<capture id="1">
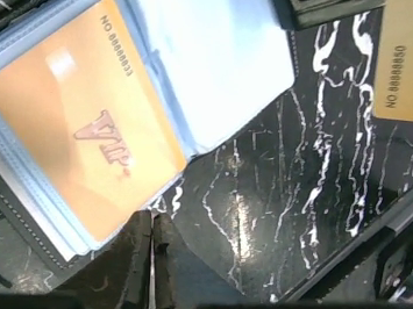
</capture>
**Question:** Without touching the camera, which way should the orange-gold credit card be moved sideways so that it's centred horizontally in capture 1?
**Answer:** Right.

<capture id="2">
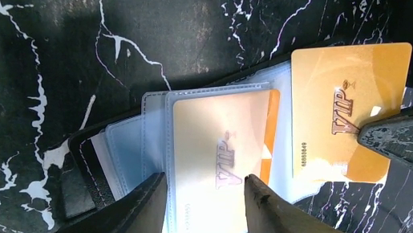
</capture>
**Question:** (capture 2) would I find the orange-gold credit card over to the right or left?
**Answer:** Right.

